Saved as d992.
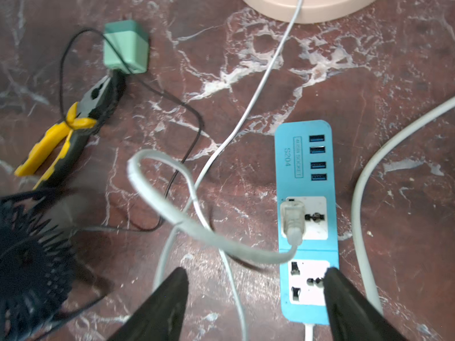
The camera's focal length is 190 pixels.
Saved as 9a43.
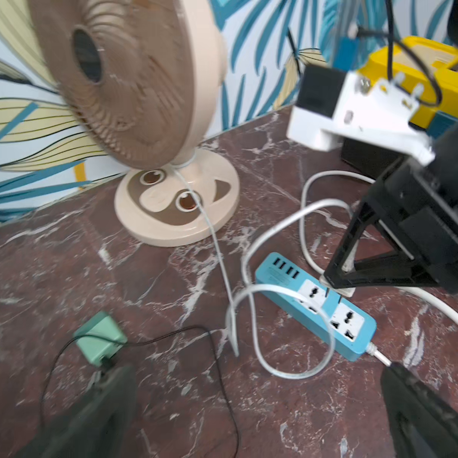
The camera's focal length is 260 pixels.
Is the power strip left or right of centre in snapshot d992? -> Right
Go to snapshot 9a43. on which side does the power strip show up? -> Right
